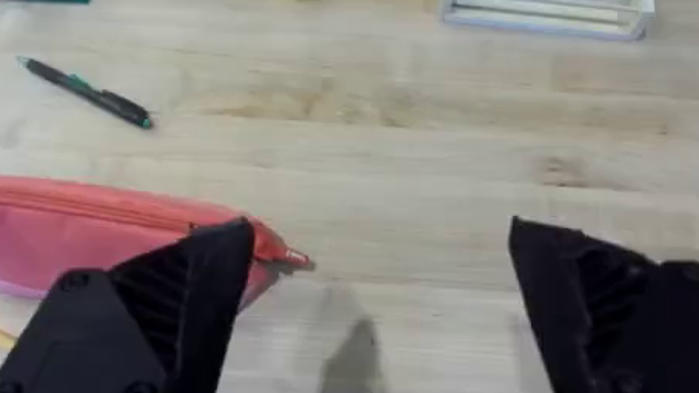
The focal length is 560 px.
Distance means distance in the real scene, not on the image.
Query: Distance of point (117, 153) relative to point (578, 39)?
Result: 42.1 cm
Query: Distance of point (79, 79) relative to point (678, 251)?
Result: 52.3 cm
Query: Distance of point (625, 202) relative to point (256, 128)?
Result: 31.4 cm
Query: How far is point (117, 153) from where the picture was taken?
Result: 48.7 cm
Query: Give the depth of point (256, 128) relative to the camera.
Result: 48.9 cm
Query: Figure out whether point (678, 251) or point (79, 79) is nearer the camera.
Result: Point (678, 251)
Query: How far does point (593, 141) lie from the point of view of this shot?
Result: 46.9 cm
Query: What's the range from the camera to point (625, 202)?
Result: 44.8 cm
